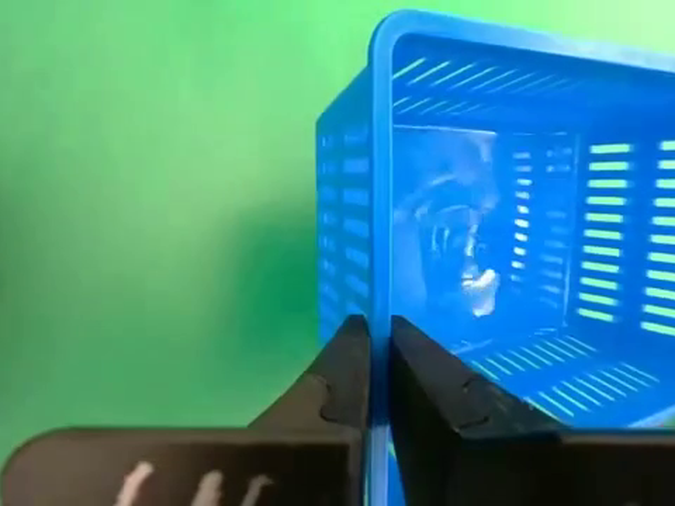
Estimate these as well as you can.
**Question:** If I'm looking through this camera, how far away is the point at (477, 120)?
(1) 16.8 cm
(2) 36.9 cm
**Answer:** (1) 16.8 cm

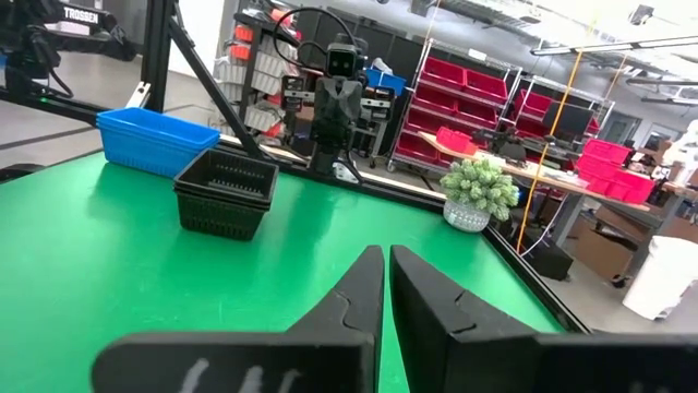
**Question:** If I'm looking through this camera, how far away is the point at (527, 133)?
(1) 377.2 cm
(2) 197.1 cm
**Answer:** (1) 377.2 cm

